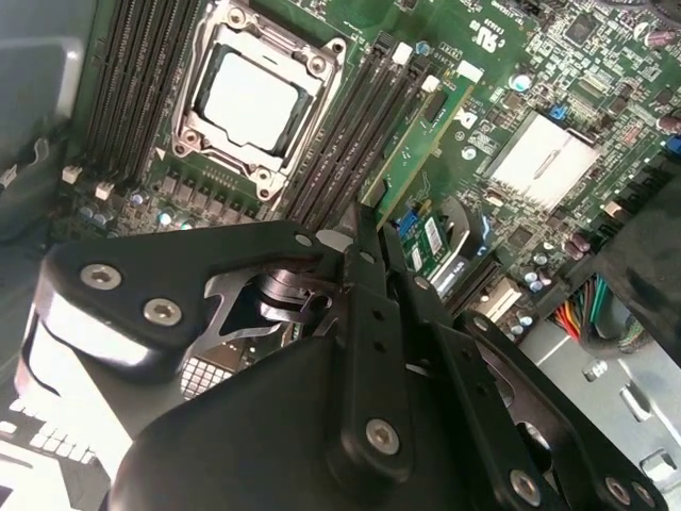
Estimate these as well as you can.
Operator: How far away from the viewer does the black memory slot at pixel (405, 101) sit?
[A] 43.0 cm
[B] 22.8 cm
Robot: B
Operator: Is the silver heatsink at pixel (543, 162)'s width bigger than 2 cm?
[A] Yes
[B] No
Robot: A
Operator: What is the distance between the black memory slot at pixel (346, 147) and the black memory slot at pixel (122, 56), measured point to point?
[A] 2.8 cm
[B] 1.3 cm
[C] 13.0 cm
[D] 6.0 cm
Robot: C
